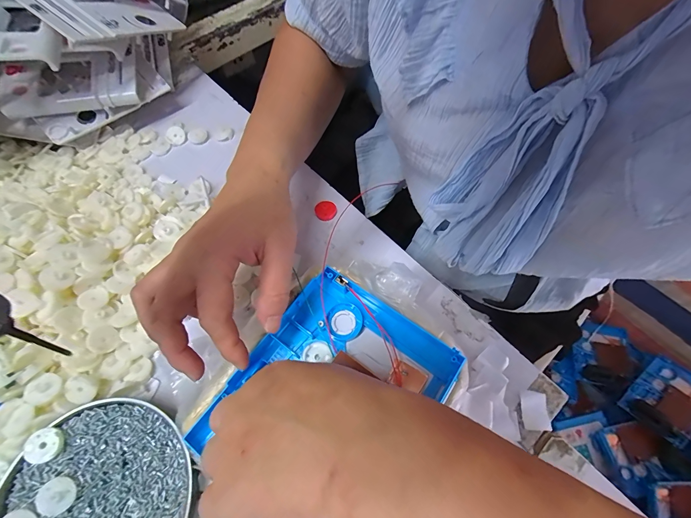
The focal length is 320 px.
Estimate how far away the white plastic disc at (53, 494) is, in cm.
22.7
